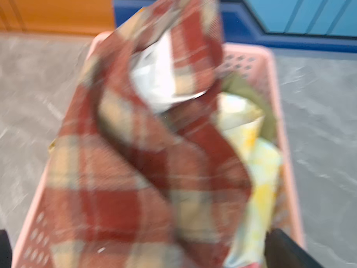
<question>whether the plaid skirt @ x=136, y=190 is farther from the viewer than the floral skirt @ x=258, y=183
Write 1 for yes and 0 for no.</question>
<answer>0</answer>
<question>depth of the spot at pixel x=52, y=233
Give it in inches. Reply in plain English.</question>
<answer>The camera sees the spot at pixel x=52, y=233 at a depth of 8.9in.</answer>
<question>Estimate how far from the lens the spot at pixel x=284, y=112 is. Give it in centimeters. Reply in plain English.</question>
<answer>The estimated depth of the spot at pixel x=284, y=112 from the camera is 43.2cm.</answer>
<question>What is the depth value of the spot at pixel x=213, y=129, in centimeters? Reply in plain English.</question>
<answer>The estimated depth of the spot at pixel x=213, y=129 from the camera is 28.1cm.</answer>
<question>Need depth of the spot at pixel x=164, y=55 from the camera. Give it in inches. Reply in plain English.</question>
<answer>The camera sees the spot at pixel x=164, y=55 at a depth of 10.9in.</answer>
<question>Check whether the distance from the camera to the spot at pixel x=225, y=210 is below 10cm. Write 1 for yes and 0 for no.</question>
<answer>0</answer>
